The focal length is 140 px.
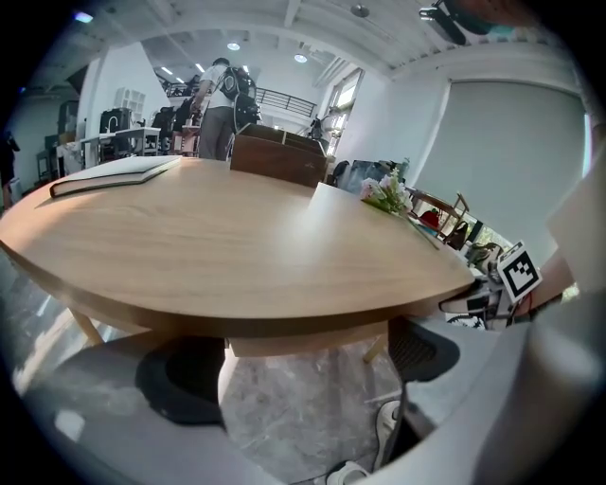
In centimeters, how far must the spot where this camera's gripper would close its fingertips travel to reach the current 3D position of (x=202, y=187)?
16.4

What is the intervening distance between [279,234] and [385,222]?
192 millimetres

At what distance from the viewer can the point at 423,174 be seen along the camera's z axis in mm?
1308

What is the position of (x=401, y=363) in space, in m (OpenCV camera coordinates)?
(0.063, 0.079, 0.069)

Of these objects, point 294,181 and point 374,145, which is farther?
point 374,145

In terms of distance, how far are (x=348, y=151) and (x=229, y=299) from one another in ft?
10.823

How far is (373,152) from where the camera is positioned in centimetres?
192.6

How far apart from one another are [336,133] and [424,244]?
9.738 ft

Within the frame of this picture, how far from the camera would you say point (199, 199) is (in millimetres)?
103

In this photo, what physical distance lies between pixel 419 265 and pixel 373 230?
0.059m

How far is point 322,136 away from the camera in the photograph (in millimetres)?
2188

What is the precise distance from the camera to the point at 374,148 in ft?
6.240

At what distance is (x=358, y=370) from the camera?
377 mm

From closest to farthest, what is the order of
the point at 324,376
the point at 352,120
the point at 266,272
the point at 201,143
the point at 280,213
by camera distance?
the point at 266,272 < the point at 280,213 < the point at 324,376 < the point at 201,143 < the point at 352,120

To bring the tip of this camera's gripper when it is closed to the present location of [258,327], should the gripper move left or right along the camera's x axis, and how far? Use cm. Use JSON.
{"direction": "left", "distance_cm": 2.5}

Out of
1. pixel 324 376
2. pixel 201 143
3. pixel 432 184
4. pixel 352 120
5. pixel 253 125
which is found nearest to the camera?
pixel 253 125

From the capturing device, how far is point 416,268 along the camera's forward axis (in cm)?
10.8

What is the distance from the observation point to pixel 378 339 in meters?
0.375

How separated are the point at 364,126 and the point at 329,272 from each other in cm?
322.6

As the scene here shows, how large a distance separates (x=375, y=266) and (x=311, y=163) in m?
0.262

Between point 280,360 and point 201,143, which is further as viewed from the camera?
point 201,143

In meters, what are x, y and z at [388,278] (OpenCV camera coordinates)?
(0.054, 0.021, 0.085)

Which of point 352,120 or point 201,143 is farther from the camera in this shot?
point 352,120

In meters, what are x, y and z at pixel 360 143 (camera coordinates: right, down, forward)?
(0.987, -1.913, 2.219)

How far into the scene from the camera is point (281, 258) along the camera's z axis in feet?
0.239

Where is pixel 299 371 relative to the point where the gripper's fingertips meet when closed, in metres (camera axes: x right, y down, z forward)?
(-0.030, 0.321, 0.235)

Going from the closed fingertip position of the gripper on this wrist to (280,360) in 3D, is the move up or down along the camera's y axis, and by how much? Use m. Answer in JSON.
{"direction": "down", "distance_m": 0.291}
